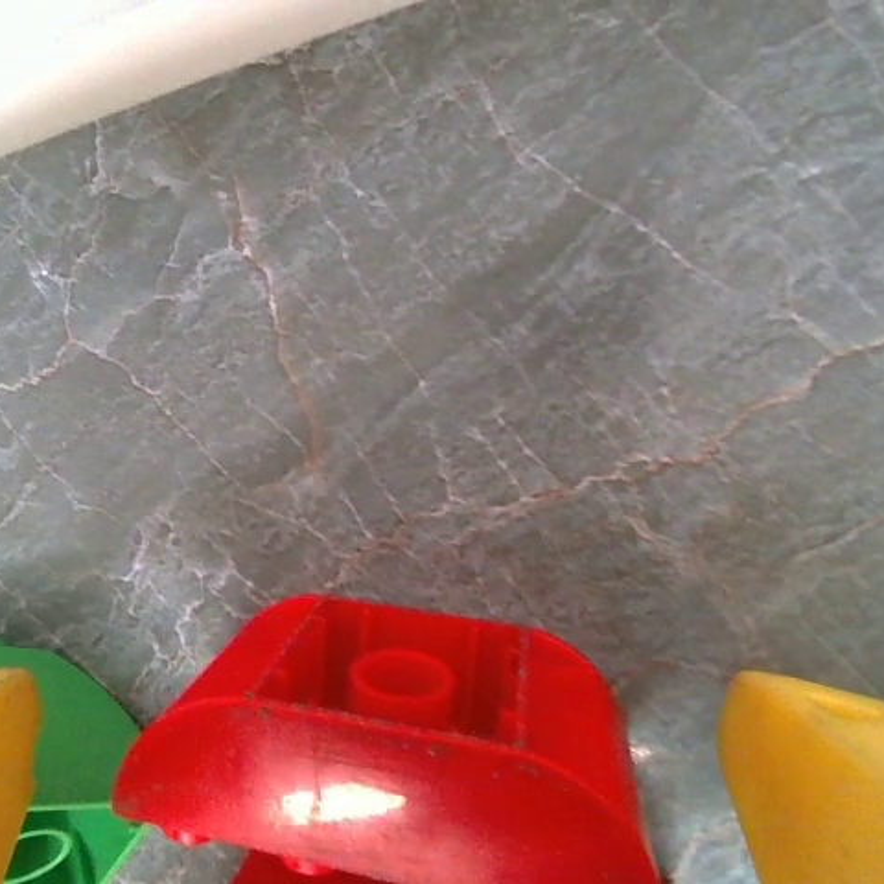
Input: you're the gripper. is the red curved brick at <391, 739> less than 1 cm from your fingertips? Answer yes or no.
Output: No.
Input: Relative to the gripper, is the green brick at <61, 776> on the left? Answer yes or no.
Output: Yes.
